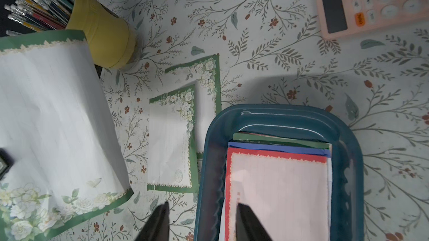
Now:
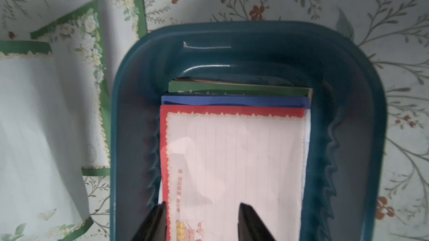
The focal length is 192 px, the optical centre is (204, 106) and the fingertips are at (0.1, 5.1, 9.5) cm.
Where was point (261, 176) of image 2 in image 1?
[297, 203]
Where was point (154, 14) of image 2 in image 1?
[226, 92]
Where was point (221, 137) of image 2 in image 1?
[268, 172]
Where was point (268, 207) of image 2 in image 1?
[302, 228]
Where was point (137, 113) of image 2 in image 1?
[214, 151]
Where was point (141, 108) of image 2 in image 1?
[216, 148]
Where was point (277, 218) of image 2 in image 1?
[310, 237]
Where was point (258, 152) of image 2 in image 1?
[294, 185]
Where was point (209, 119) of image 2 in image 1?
[259, 159]
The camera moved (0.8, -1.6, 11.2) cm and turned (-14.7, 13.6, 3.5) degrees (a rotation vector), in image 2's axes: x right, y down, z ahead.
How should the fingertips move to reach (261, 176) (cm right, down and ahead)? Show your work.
Same point in image 1: (297, 203)
Lens distortion: small, but non-square pixels can throw off triangulation
Estimated depth ≈ 16.1 cm
Right of the camera ≈ 4.8 cm
Down from the camera ≈ 5.5 cm
Offset = (right, down, depth) − fingertips = (4.8, 5.5, 16.1) − (0.1, 5.1, 9.5) = (4.7, 0.4, 6.6) cm
Between the fingers? no
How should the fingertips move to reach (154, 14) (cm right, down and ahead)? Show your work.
Same point in image 1: (226, 92)
Lens distortion: small, but non-square pixels can throw off triangulation
Estimated depth ≈ 19.5 cm
Right of the camera ≈ -5.1 cm
Down from the camera ≈ -8.7 cm
Offset = (right, down, depth) − fingertips = (-5.1, -8.7, 19.5) − (0.1, 5.1, 9.5) = (-5.2, -13.8, 10.0) cm
Between the fingers? no
